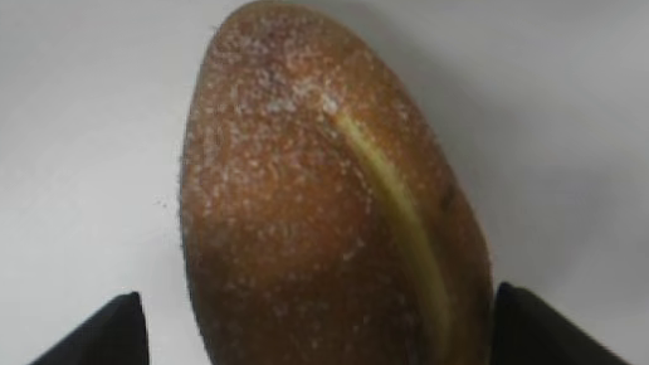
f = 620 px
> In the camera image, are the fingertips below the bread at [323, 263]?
Yes
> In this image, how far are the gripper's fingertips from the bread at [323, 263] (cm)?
About 1.6 cm
